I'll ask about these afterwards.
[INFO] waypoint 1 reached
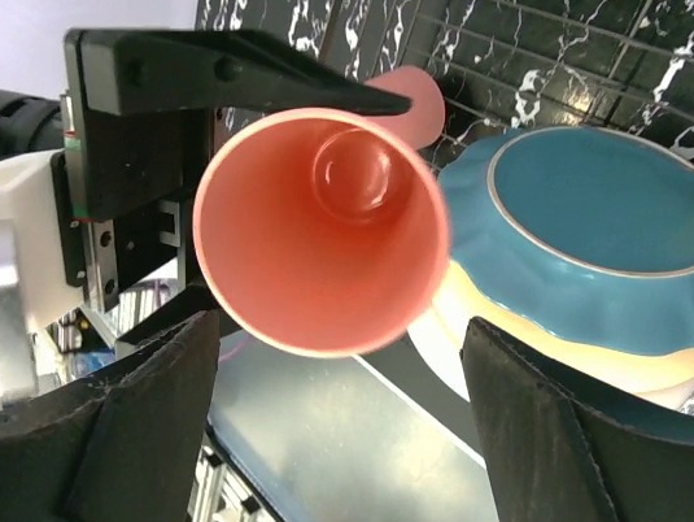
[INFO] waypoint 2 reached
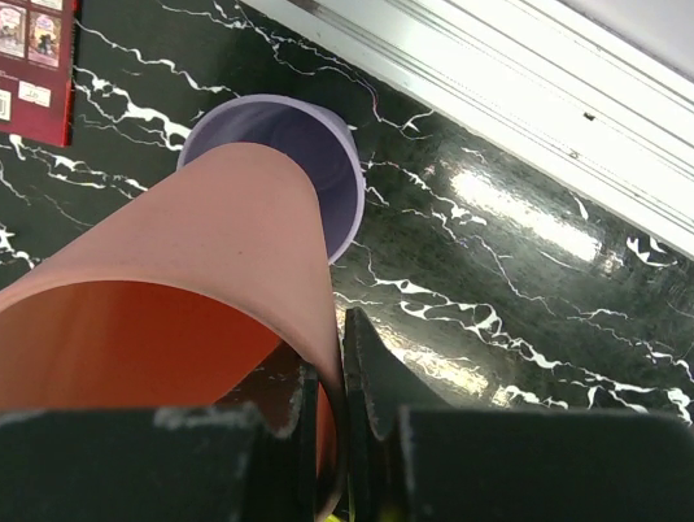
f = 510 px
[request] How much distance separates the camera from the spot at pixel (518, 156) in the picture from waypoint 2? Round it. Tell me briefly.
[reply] 34 cm from the camera.
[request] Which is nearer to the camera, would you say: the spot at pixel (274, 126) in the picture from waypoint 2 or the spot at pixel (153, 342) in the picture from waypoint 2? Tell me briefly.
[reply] Pretty sure it's the spot at pixel (153, 342) in the picture from waypoint 2.
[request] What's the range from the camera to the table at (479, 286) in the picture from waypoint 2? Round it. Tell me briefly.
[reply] Around 38 cm.
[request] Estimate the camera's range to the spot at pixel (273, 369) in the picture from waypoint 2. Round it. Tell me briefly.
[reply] Close to 10 cm.
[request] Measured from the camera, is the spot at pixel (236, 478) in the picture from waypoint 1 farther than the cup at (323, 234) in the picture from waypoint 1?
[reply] yep
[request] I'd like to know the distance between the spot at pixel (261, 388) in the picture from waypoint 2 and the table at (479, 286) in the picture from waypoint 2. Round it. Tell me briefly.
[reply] Roughly 31 cm in a straight line.
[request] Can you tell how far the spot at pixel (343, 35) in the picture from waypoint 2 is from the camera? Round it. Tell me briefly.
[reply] Somewhere near 32 cm.
